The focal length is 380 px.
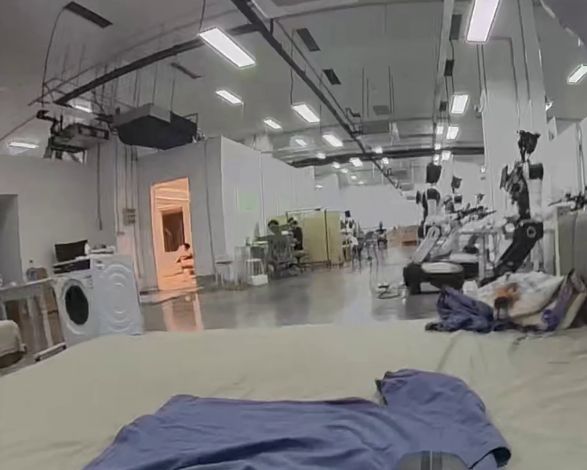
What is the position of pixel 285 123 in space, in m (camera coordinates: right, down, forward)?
(-0.292, -2.581, 8.857)

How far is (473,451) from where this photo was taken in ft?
1.314

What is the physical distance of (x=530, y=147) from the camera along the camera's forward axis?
8.274ft

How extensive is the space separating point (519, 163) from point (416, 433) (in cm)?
268.6

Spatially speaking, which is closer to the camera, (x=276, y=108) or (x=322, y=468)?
(x=322, y=468)

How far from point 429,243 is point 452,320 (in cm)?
349.4

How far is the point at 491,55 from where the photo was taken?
5.764 meters

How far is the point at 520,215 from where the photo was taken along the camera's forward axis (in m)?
2.556

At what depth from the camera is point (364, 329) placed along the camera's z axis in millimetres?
1187

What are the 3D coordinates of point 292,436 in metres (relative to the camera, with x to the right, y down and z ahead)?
(-0.017, 0.305, 0.539)

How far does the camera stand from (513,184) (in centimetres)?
254.9

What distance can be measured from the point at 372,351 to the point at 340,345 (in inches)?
4.67

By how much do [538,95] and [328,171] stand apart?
14.999ft

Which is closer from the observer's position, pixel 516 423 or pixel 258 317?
pixel 516 423

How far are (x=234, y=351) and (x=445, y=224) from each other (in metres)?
3.675

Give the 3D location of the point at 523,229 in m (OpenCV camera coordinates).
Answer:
(1.698, -0.092, 2.483)

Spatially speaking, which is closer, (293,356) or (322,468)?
(322,468)

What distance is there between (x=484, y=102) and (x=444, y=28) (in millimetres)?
1515

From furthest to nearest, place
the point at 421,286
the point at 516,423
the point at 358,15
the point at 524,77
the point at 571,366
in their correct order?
the point at 358,15 → the point at 524,77 → the point at 421,286 → the point at 571,366 → the point at 516,423

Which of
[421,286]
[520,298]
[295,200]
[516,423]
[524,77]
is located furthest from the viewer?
[295,200]

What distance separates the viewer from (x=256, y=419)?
2.079 ft

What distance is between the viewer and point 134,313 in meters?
3.461

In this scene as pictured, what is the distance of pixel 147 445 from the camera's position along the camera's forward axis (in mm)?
573
